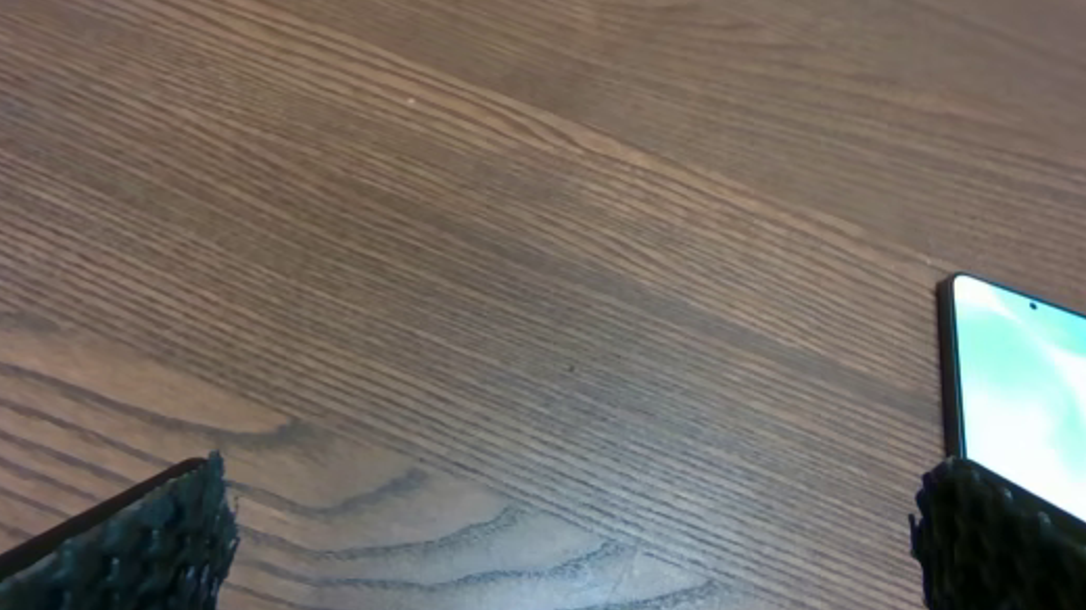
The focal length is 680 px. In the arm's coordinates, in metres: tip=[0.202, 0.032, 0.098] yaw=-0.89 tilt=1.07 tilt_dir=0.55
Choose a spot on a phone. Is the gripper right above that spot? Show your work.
Phone: pixel (1039, 393)
Going straight down, the gripper lands at: (459, 605)
Error right in the picture ≈ 0.213 m
Error up in the picture ≈ 0.077 m
Picture right, in the arm's axes = (cos(yaw), sin(yaw)) = (cos(-0.89), sin(-0.89)) = (0.629, -0.777)
Picture up, in the arm's axes = (-sin(yaw), cos(yaw)) = (0.777, 0.629)
Move = error right · picture right + error up · picture up = 0.213 · (0.629, -0.777) + 0.077 · (0.777, 0.629) = (0.194, -0.117) m
Target = tip + move = (0.202, 0.032) + (0.194, -0.117) = (0.396, -0.085) m
Distance to move = √(0.194² + (-0.117)²) = 0.227 m
Lined up (within 0.02 m)? 0.227 ≥ 0.02, so no
